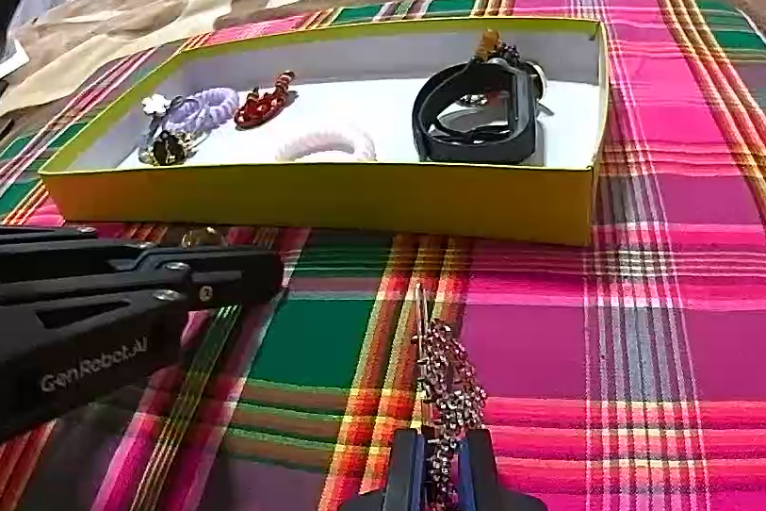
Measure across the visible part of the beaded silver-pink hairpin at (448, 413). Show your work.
Actual size ≈ 1.4 cm
Edge pixels: (424, 416), (484, 409)
Apparent size = √((484 - 424)² + (416 - 409)²) = 60 px
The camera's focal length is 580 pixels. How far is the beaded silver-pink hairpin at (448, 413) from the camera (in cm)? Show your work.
Distance from the camera = focal length × actual size / apparent size = 580 × 1.4 / 60 = 13.5 cm
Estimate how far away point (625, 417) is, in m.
0.153
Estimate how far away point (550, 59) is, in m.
0.293
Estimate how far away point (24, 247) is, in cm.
15.1
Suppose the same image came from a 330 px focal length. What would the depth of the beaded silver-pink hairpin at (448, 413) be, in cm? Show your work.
Distance from the camera = focal length × actual size / apparent size = 330 × 1.4 / 60 = 7.7 cm
